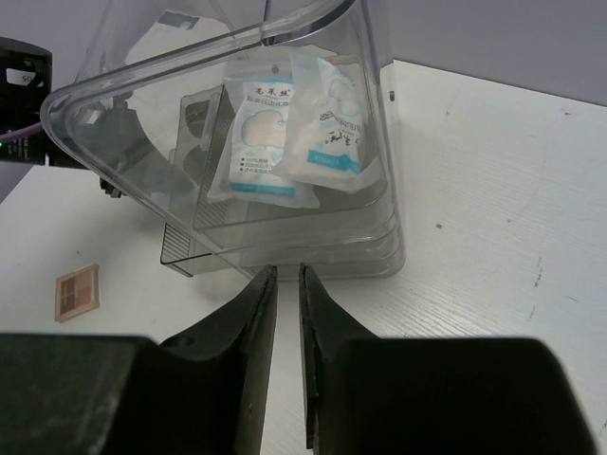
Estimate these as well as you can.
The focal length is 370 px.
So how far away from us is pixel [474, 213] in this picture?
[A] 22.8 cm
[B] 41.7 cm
[B] 41.7 cm
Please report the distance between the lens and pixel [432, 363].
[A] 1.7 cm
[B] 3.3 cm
[B] 3.3 cm
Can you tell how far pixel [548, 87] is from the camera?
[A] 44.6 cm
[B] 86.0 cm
[A] 44.6 cm
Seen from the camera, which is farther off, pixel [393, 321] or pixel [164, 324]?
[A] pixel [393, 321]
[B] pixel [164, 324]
[B] pixel [164, 324]
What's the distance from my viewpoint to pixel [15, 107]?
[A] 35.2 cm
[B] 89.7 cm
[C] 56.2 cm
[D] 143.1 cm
[A] 35.2 cm
